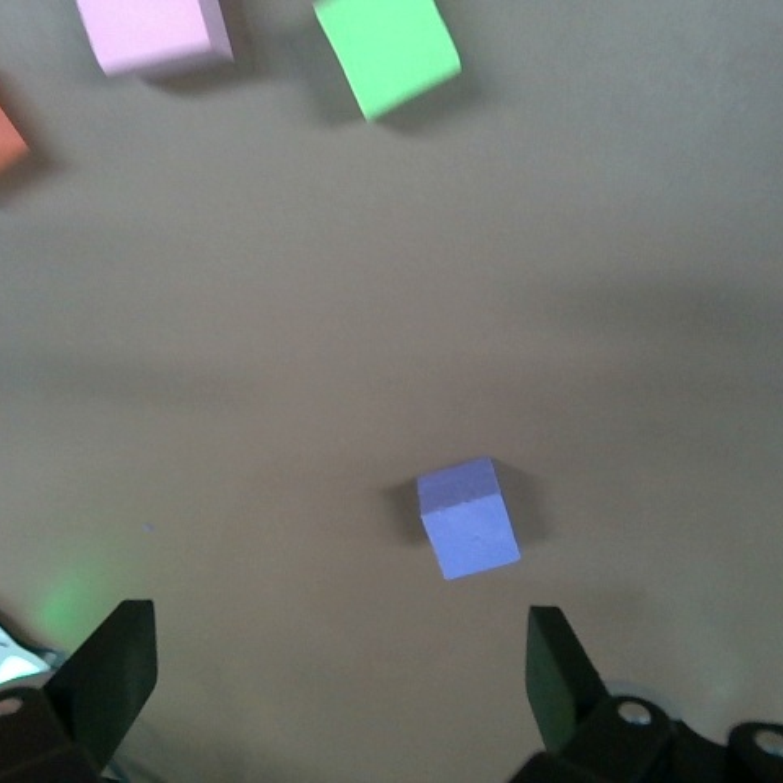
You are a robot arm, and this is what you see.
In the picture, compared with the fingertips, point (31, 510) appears higher.
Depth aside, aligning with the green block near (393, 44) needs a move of 1.6 centimeters to the right and 23.6 centimeters up.
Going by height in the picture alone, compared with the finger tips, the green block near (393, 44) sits higher.
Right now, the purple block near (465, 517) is 29.5 centimeters from the gripper tips.
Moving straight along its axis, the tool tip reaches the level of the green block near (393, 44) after 19.5 centimeters.
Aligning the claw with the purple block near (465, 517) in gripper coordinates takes 6.9 centimeters to the right and 4.8 centimeters down.
